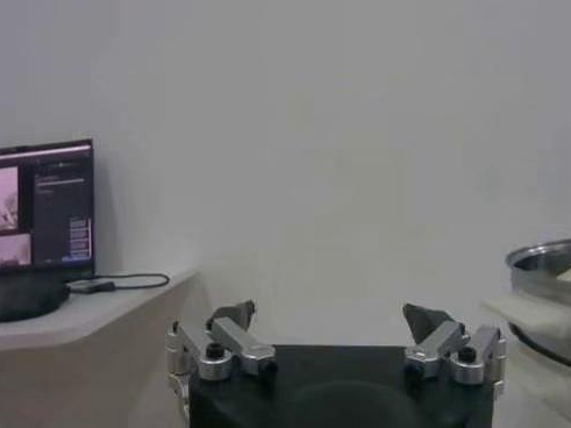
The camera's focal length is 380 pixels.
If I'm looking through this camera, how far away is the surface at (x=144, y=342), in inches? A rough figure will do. Looks like 30 in.
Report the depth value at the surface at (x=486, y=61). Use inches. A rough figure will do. 25 in from the camera.
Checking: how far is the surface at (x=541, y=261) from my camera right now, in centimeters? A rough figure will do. Estimated at 43 cm.
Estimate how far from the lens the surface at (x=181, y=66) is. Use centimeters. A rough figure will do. It's 73 cm away.
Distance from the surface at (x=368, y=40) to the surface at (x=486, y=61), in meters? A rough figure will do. 0.21 m
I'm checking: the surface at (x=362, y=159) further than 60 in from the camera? no
